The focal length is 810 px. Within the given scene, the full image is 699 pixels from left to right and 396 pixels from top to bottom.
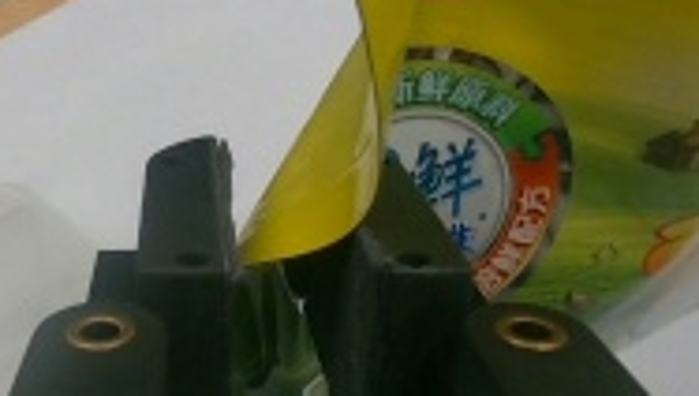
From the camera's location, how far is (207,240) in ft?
0.286

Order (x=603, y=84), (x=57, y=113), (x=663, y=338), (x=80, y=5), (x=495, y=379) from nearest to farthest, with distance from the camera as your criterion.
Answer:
(x=495, y=379), (x=603, y=84), (x=663, y=338), (x=57, y=113), (x=80, y=5)

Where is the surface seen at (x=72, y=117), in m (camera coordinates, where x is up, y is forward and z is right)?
(0.039, 0.374, -0.132)

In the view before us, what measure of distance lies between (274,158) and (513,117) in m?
0.260

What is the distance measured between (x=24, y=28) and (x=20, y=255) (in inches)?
9.32

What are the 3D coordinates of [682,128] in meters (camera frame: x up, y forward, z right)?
(0.007, 0.096, 0.036)

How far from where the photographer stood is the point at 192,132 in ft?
1.196

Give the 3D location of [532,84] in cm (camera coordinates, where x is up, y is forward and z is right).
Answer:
(1.2, 9.2, 1.9)

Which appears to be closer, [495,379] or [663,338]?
[495,379]

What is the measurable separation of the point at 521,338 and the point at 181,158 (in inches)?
2.05

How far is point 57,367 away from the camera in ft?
0.216

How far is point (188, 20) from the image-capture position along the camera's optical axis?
1.428 feet

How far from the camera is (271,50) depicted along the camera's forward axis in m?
0.410

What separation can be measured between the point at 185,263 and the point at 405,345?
0.024 meters

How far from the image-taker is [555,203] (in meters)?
0.102

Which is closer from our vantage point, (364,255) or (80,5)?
(364,255)

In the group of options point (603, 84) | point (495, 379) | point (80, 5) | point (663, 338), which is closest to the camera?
point (495, 379)

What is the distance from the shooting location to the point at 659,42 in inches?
3.50

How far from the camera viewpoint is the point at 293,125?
0.366 m

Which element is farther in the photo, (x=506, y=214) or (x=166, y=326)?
(x=506, y=214)

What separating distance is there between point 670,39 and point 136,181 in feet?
0.922

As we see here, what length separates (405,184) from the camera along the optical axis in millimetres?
95

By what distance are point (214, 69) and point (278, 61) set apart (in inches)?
1.25
